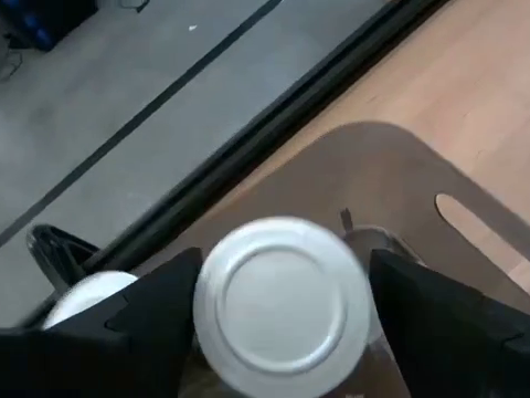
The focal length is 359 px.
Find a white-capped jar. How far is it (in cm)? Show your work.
Pixel: (275, 299)
Edges: (194, 307), (373, 307)
Size in the image = 373 − 194 = 179 px
Actual size ≈ 4.5 cm
Depth = focal length × actual size / size in the image = 359 × 4.5 / 179 = 9.0 cm
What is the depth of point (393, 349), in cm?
9.0
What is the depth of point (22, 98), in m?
2.189
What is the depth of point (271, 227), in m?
0.093
